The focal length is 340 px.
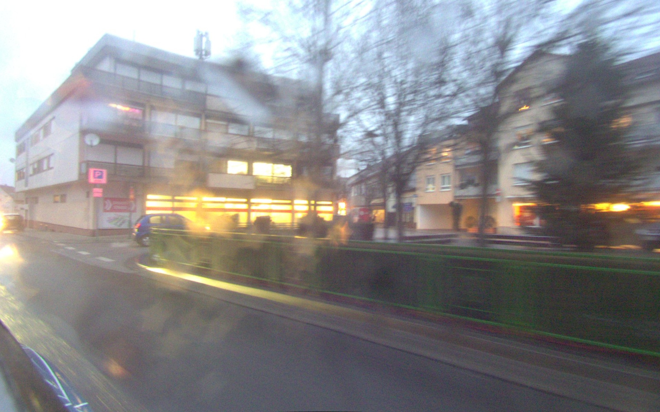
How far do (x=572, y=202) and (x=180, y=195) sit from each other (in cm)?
2459

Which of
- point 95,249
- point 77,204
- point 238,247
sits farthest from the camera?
point 77,204

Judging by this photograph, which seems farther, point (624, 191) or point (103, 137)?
point (103, 137)

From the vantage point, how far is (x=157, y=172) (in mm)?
25459

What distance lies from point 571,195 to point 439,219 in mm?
27316

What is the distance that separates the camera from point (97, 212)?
75.9 ft

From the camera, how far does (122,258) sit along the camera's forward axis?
11.6 meters

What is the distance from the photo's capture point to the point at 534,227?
1167 centimetres

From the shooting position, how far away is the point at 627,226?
31.4ft

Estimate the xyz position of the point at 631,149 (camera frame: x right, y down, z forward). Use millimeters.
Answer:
(8105, -1418, 9063)

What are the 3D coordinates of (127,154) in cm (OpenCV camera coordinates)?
(-1389, -345, 2417)

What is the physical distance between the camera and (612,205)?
30.1ft

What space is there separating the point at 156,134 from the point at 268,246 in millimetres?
22782

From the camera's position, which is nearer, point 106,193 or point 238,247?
point 238,247

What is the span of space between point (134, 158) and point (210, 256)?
20.3 m

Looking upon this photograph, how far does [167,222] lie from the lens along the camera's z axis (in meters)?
16.2

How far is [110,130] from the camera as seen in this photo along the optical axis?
22.0 m

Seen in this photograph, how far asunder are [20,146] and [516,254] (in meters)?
53.5

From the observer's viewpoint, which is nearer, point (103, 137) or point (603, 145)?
point (603, 145)

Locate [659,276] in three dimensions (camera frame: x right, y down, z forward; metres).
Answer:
(2.91, 0.60, 2.99)

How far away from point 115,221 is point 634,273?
88.6 ft

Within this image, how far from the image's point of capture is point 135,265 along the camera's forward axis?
32.8 feet

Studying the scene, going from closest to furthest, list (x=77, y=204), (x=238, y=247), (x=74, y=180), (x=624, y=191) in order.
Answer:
(x=238, y=247) → (x=624, y=191) → (x=74, y=180) → (x=77, y=204)
